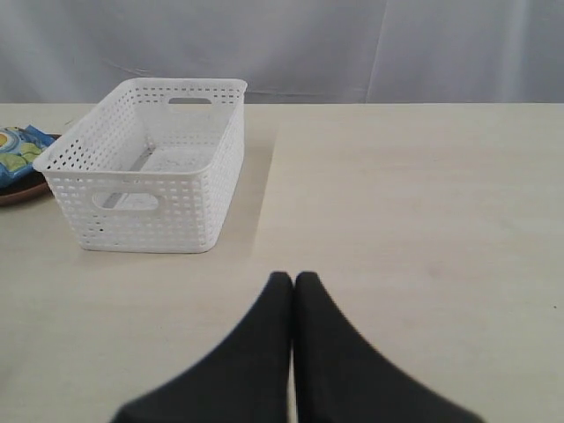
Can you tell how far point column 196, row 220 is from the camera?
Looks like 37.0 cm.
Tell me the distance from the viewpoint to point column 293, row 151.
I'd estimate 55.3 cm.
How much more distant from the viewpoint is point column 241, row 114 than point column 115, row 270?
It's 11.0 cm farther away.
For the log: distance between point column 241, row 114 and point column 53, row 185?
Somewhere around 21.3 cm.
